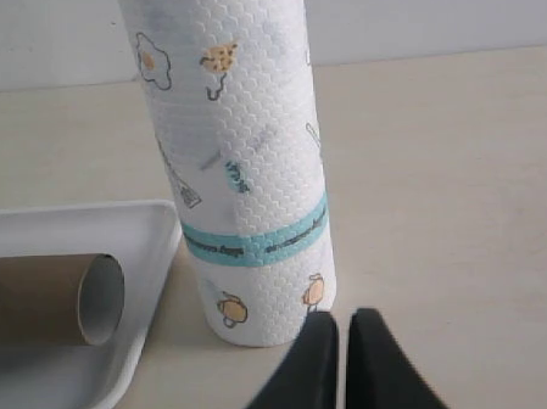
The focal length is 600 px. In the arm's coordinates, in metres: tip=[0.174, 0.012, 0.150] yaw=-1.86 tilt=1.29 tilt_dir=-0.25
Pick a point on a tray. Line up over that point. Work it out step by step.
Tray: at (17, 391)
Going straight down, the gripper lands: below the picture
Gap right in the picture ≈ -0.201 m
Gap up in the picture ≈ 0.127 m
Picture right, in the arm's axes = (cos(yaw), sin(yaw)) = (cos(-1.86), sin(-1.86)) = (-0.285, -0.958)
Picture up, in the arm's axes = (-sin(yaw), cos(yaw)) = (0.958, -0.285)
Move = gap right * picture right + gap up * picture up = -0.201 * (-0.285, -0.958) + 0.127 * (0.958, -0.285) = (0.179, 0.156) m
New position = tip + move = (0.174, 0.012) + (0.179, 0.156) = (0.353, 0.168) m
Distance to move = sqrt(0.179^2 + 0.156^2) = 0.237 m
Lined up already (within 0.02 m)? 0.237 >= 0.02, so no
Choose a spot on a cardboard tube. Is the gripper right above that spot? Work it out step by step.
Cardboard tube: at (17, 300)
Going straight down, the gripper lands: below the picture
Gap right in the picture ≈ -0.188 m
Gap up in the picture ≈ 0.149 m
Picture right, in the arm's axes = (cos(yaw), sin(yaw)) = (cos(-1.86), sin(-1.86)) = (-0.285, -0.958)
Picture up, in the arm's axes = (-sin(yaw), cos(yaw)) = (0.958, -0.285)
Move = gap right * picture right + gap up * picture up = -0.188 * (-0.285, -0.958) + 0.149 * (0.958, -0.285) = (0.196, 0.138) m
New position = tip + move = (0.174, 0.012) + (0.196, 0.138) = (0.370, 0.150) m
Distance to move = sqrt(0.196^2 + 0.138^2) = 0.240 m
Lined up (within 0.02 m)? 0.240 >= 0.02, so no
